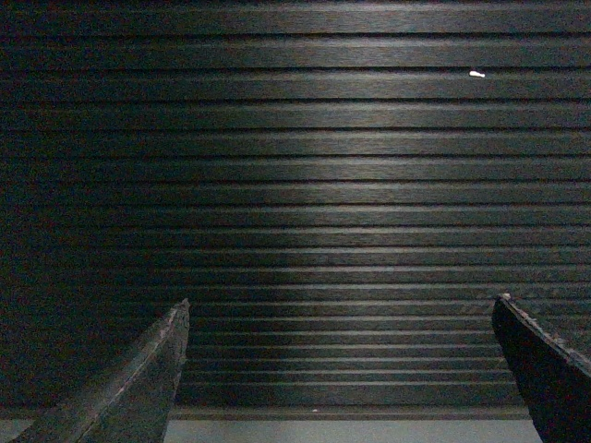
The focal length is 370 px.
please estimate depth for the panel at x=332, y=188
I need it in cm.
approx. 31.7 centimeters

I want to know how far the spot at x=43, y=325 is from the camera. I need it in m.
approx. 0.393 meters

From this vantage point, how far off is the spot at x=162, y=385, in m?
approx. 0.084 meters

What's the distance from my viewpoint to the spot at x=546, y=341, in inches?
approx. 3.1 inches

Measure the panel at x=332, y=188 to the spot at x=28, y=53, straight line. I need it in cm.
approx. 24.8 centimeters

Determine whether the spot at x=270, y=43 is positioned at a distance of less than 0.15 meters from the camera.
no

